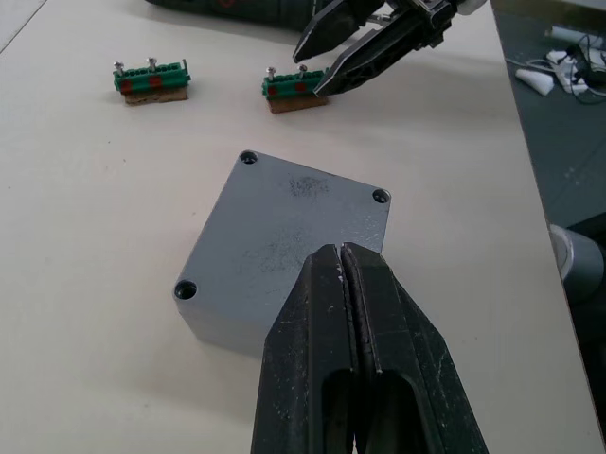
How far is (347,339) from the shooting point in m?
0.061

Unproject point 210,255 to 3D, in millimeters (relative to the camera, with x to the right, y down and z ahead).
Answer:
(-35, 11, 141)

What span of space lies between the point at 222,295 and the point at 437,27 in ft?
0.649

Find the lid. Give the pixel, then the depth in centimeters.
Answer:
[284, 227], 15.2 centimeters

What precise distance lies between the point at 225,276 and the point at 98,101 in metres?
0.197

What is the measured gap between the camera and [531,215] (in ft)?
0.832

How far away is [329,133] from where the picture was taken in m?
0.263

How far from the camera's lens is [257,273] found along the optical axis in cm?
14.0

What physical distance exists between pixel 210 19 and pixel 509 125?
10.45 inches

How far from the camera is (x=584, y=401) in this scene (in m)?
0.193

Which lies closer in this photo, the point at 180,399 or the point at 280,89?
the point at 180,399

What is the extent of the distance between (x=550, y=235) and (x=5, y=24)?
434mm

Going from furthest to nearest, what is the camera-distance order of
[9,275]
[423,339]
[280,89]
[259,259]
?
[280,89]
[9,275]
[259,259]
[423,339]

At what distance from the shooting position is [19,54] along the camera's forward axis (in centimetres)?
27.3

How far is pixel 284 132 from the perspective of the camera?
0.851ft

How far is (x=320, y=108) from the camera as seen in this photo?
0.904 feet

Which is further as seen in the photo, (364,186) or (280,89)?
(280,89)

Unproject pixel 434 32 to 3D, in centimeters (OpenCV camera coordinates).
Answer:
(7.7, -11.5, 22.0)
